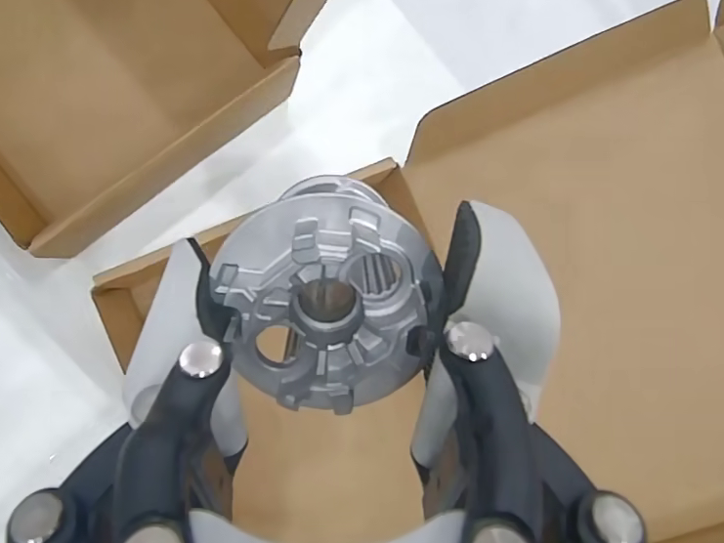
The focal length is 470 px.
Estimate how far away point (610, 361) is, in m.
0.292
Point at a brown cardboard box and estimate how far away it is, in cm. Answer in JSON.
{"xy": [667, 311], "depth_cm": 28.2}
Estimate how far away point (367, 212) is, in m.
0.109
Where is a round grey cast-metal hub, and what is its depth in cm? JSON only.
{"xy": [324, 314], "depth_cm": 10.9}
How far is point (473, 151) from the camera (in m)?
0.298
